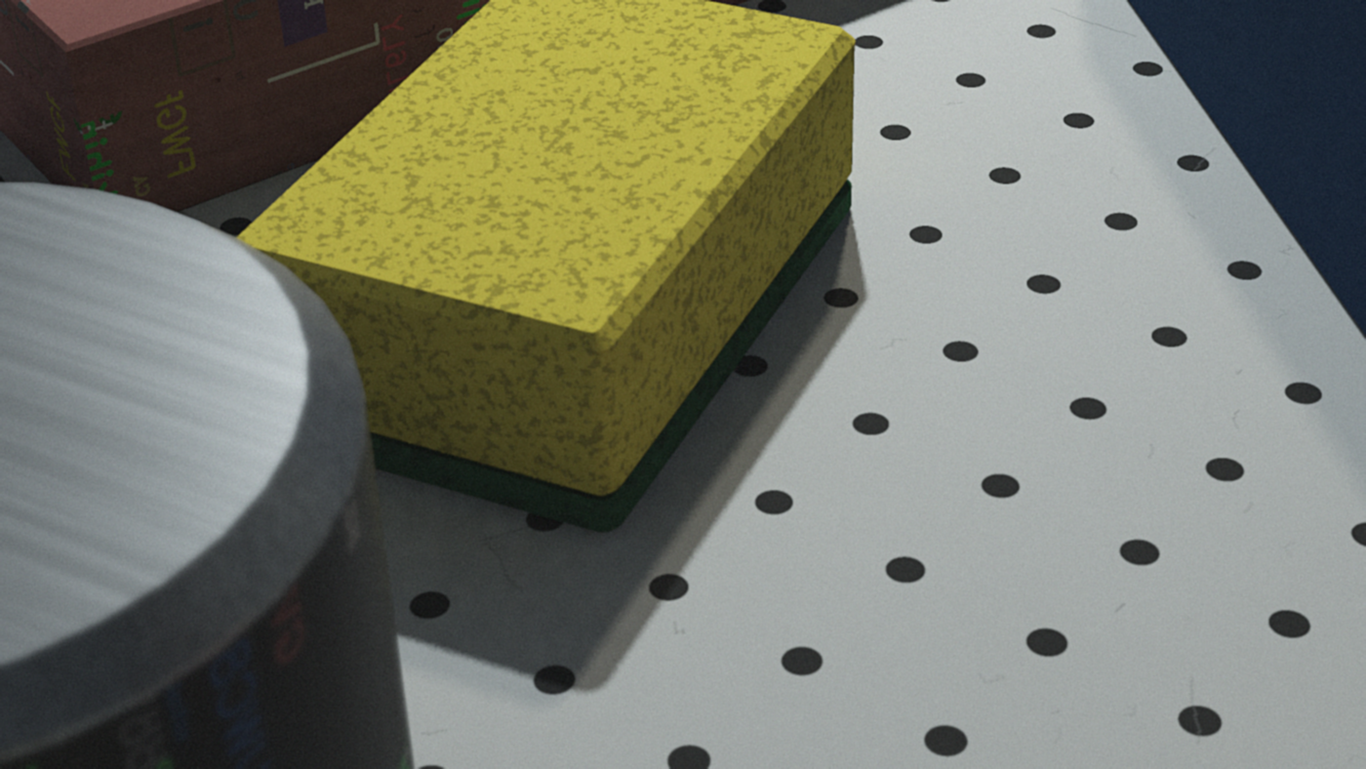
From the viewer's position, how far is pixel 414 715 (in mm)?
312

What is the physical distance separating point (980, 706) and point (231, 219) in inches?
6.57

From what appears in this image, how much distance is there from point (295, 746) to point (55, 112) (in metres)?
0.241

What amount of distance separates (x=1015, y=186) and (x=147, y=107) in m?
0.147

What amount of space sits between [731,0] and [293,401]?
29.0 cm

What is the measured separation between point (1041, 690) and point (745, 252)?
8.6 cm

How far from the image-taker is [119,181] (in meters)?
0.399

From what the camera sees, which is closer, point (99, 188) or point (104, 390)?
point (104, 390)

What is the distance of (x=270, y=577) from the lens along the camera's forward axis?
17.4 cm

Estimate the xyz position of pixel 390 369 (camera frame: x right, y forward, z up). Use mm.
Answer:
(-41, 338, 2)

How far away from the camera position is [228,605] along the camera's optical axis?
0.561 feet

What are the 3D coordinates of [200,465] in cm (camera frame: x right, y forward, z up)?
(-3.6, 17.9, -0.6)

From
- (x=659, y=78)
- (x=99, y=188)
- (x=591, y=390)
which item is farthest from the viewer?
(x=99, y=188)

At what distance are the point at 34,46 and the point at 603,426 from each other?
13.3cm

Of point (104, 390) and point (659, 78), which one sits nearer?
point (104, 390)

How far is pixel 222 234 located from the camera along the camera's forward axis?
0.675 ft

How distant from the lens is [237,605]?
17.1 centimetres

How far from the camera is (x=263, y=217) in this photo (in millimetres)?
345

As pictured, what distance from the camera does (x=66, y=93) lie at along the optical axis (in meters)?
0.389

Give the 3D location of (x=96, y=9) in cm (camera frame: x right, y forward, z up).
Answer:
(-9.6, 39.1, 6.2)

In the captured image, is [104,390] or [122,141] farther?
[122,141]

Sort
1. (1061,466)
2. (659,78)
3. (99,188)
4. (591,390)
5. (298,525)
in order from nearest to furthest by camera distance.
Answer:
(298,525)
(591,390)
(1061,466)
(659,78)
(99,188)

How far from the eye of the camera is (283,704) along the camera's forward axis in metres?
0.179
